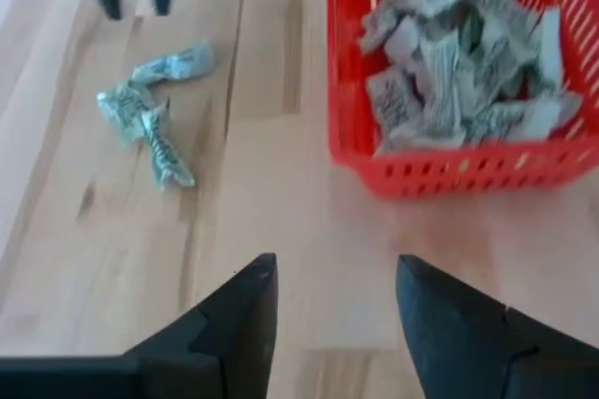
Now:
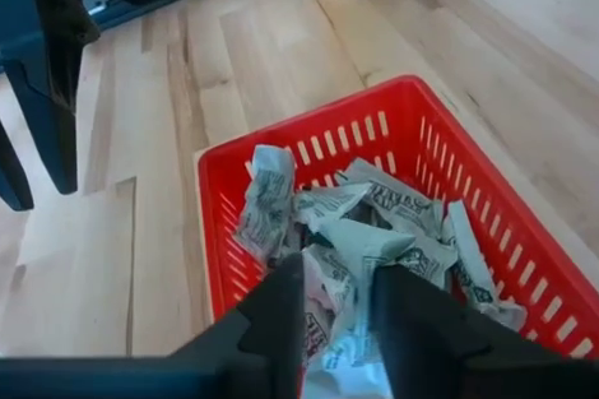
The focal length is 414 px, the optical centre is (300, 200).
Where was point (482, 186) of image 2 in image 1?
out of view
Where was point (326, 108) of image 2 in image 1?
out of view
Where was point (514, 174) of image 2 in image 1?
out of view
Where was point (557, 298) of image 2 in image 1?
out of view
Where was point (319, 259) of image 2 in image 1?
[417, 30]
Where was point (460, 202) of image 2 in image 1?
[557, 11]
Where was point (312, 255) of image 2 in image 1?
[413, 26]
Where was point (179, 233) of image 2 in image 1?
[282, 13]
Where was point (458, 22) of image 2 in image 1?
out of view
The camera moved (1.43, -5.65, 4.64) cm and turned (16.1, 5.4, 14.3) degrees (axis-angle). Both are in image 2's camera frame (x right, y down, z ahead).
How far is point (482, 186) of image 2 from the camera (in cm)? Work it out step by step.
Match in image 1: out of view, so can't triangulate
Depth ≈ 15.8 cm
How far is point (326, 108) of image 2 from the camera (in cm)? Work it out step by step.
Match in image 1: out of view, so can't triangulate
Depth ≈ 19.9 cm
